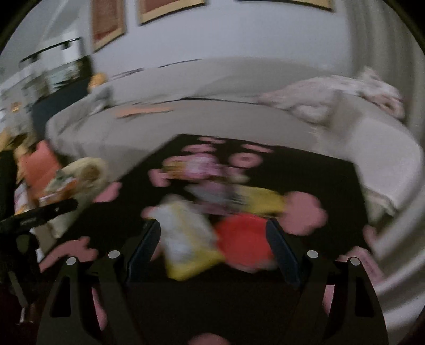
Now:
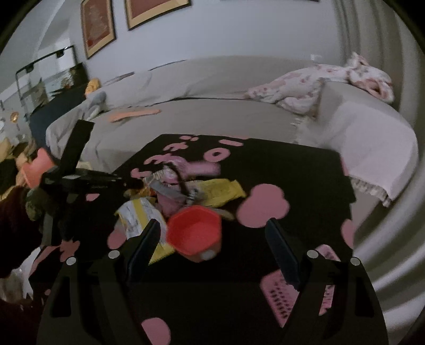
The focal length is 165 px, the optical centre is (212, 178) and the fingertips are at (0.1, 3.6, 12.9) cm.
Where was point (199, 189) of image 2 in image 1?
[244, 195]
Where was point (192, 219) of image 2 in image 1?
[241, 227]
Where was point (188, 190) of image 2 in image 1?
[235, 196]
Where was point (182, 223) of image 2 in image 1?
[233, 231]
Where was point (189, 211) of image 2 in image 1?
[240, 219]
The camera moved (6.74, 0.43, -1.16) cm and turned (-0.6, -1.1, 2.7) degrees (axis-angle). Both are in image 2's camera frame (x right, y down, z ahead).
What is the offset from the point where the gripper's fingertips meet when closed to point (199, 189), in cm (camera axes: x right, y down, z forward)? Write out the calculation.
Match in image 1: (244, 195)
Lens distortion: small
With the camera's turn undone = (244, 195) rotated by (0.6, 1.1, -2.7) degrees = (248, 192)
Parallax in x = 248 − 199 = 49 px
Pixels from centre = 248 − 212 = 36 px
Depth = (focal length × move right − pixels from centre × move ahead) / parallax = (165 × 6.74 − 36 × (-1.16)) / 49 = (1112.1 − (-41.76)) / 49 = 1153.86 / 49 = 23.5 cm
Right of the camera = (x − centre x) × depth / focal length = (199 − 212) × 23.5 / 165 = -1.9 cm
Down from the camera = (y − centre y) × depth / focal length = (189 − 178) × 23.5 / 165 = 1.6 cm
Offset = (right, down, depth) − fingertips = (-1.9, 1.6, 23.5) − (0.1, 3.6, 12.9) = (-2.0, -2.0, 10.6) cm
Between the fingers? no
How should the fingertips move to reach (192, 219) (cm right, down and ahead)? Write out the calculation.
Match in image 1: (241, 227)
Lens distortion: small
With the camera's turn undone = (241, 227) rotated by (0.6, 1.1, -2.7) degrees = (246, 224)
Parallax in x = 246 − 192 = 54 px
Pixels from centre = 246 − 212 = 34 px
Depth = (focal length × move right − pixels from centre × move ahead) / parallax = (165 × 6.74 − 34 × (-1.16)) / 54 = (1112.1 − (-39.44)) / 54 = 1151.54 / 54 = 21.3 cm
Right of the camera ≈ -2.7 cm
Down from the camera ≈ 5.4 cm
Offset = (right, down, depth) − fingertips = (-2.7, 5.4, 21.3) − (0.1, 3.6, 12.9) = (-2.8, 1.8, 8.4) cm
Between the fingers? no
